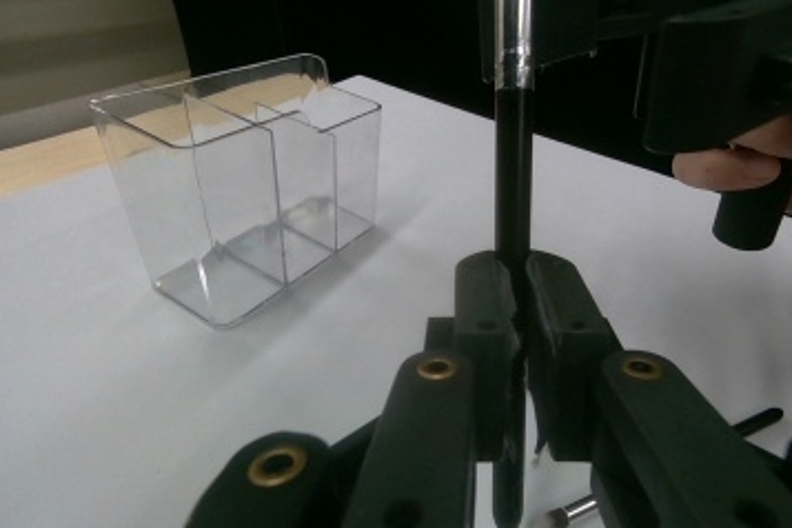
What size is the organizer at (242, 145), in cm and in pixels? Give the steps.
Real size ≈ 13.2 cm
Opposite edges: (131, 222), (378, 148)
Size in pixels = √((378 − 131)² + (222 − 148)²) = 258 px
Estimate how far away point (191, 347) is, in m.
0.231
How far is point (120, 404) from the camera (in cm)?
20.2
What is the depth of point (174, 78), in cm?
148.3
